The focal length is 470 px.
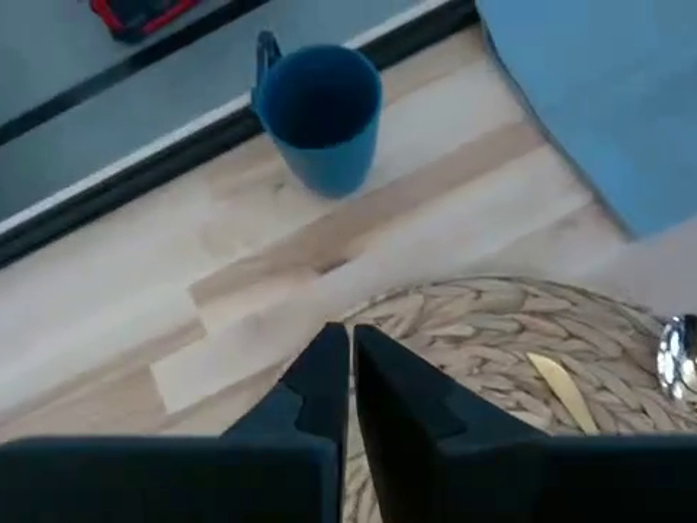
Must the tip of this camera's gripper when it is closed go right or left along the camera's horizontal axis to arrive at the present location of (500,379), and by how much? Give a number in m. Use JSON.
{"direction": "right", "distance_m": 0.100}

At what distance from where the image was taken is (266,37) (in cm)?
39.2

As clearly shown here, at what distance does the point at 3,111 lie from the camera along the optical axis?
1.447m

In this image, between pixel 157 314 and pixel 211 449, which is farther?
pixel 157 314

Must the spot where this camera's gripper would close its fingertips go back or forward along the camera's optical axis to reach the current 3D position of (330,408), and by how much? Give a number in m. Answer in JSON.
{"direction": "back", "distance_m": 0.045}

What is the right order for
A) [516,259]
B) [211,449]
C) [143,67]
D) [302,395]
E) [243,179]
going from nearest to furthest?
[211,449] < [302,395] < [516,259] < [243,179] < [143,67]

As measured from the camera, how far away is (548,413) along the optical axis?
31.5 centimetres

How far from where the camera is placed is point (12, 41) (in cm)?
153.9

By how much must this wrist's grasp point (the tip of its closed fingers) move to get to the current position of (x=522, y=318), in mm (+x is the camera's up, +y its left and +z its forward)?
(-20, -118, 225)

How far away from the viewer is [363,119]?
331mm

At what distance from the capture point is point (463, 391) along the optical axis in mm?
75

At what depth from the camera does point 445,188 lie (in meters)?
0.375

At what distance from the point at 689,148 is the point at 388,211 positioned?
22.3 cm

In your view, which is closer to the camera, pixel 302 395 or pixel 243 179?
pixel 302 395

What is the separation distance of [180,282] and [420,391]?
335mm

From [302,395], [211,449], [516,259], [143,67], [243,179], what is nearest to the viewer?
[211,449]

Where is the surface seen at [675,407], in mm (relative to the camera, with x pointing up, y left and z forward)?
(-93, -207, 311)

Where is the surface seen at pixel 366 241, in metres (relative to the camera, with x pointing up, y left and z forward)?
(0.015, -0.013, 0.369)

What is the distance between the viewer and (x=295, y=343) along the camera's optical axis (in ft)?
1.154

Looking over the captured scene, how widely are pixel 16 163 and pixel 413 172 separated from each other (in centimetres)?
148.2

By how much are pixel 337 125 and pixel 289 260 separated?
11.1cm

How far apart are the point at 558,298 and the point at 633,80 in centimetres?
18.9

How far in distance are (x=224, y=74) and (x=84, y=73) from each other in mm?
484

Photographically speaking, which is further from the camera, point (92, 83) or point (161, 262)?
point (92, 83)

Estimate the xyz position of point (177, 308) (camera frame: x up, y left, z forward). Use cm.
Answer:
(-3.8, 13.7, 36.8)

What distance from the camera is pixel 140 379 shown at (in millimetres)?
354

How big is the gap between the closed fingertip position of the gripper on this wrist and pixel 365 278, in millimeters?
252
